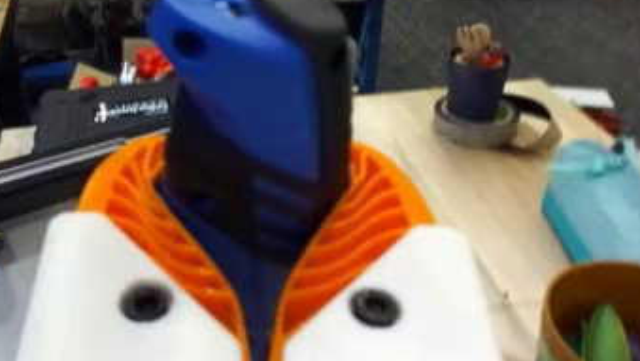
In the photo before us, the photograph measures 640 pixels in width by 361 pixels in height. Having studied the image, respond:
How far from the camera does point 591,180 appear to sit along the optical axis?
671mm

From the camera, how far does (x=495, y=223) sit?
742mm

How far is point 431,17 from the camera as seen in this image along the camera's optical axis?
3.295 m

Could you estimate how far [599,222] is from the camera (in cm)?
64.8

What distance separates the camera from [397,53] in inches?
115.66

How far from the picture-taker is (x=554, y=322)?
1.727 ft

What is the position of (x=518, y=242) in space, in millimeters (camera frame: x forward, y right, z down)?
(721, 194, 60)

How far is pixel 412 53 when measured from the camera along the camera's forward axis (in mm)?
2940

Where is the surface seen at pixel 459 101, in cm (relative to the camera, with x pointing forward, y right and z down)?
(86.0, 16.8, -9.8)

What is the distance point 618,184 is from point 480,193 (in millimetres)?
159

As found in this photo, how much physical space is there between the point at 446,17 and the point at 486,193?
104.80 inches

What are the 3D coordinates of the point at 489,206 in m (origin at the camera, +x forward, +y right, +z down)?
(0.767, 0.178, 0.027)

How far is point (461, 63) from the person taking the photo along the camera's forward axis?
834mm

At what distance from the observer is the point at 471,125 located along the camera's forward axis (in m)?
0.854
